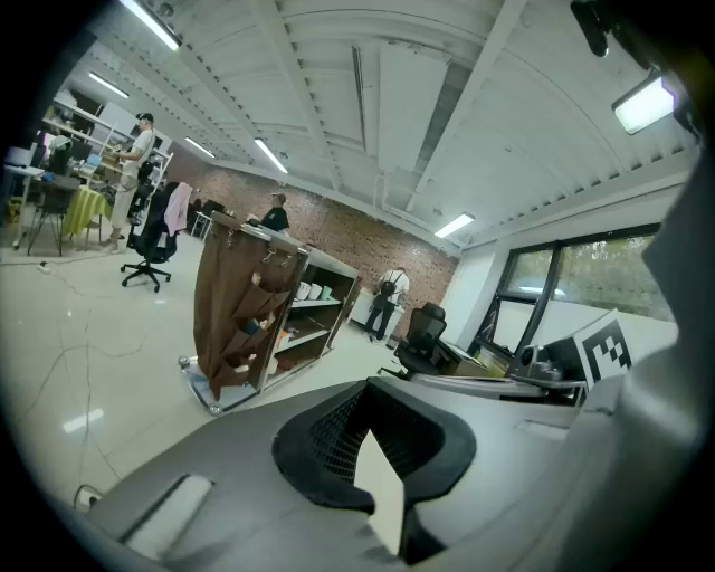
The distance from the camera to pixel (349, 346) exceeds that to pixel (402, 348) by 0.3 metres.
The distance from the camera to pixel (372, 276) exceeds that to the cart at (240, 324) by 3.1 metres.
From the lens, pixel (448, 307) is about 3.2 metres away.
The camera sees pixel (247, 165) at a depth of 3.6 metres.
